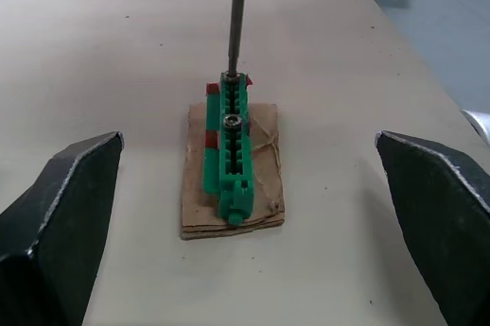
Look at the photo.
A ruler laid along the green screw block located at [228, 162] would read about 4.1 cm.
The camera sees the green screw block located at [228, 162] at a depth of 9.5 cm.
